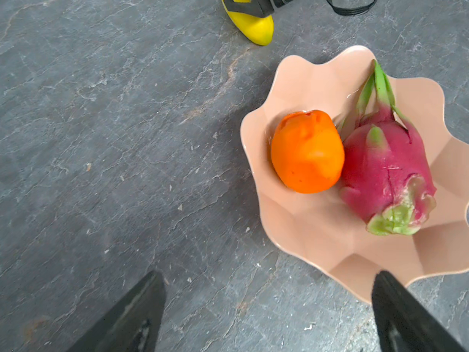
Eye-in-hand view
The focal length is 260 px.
Will the fingertips go beyond the magenta dragon fruit at (388, 191) if the gripper is pushed forward 0.05 m?
A. Yes B. No
=> B
How should the gripper move laterally to back off from the salmon-pink fruit bowl at (312, 226): to the right or to the left?
A. right B. left
=> B
Can you tell me whether the orange at (306, 146) is more than 0.07 m from the gripper's fingertips in a straight line?
A. Yes B. No
=> A
If the robot picked up the magenta dragon fruit at (388, 191), which horizontal direction would it need to carry it to reach the orange at (306, 146)?
A. right B. left
=> B
In the direction the gripper is pointing, would moving 0.2 m take the fingertips beyond the salmon-pink fruit bowl at (312, 226)?
A. No B. Yes
=> B
